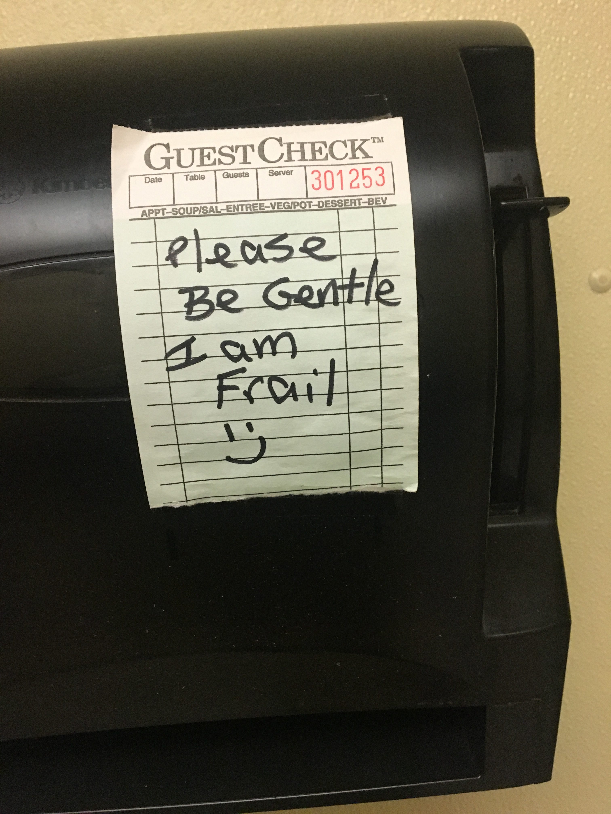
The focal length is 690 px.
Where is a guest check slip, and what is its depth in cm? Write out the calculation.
Position in the image: (269, 310)
Edge pixels: (249, 128), (285, 492)
Size in the image = √((285 − 249)² + (492 − 128)²) = 366 px
Physical size ≈ 11.2 cm
Depth = focal length × physical size ÷ size in the image = 690 × 11.2 ÷ 366 = 21.1 cm
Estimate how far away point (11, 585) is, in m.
0.235
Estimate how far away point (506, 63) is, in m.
0.234
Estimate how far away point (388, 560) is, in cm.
23.5
